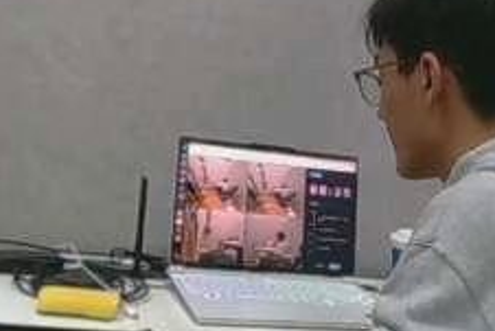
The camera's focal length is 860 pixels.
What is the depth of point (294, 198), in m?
1.571
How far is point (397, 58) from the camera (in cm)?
93.5
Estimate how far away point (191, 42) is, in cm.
168.1
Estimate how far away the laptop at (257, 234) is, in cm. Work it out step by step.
Physical size: about 33.6 cm
Edges: (174, 229), (353, 240)
Size in pixels = sqrt((353 - 174)^2 + (240 - 229)^2) = 179 px
Depth = focal length * physical size / size in pixels = 860 * 33.6 / 179 = 161.4 cm
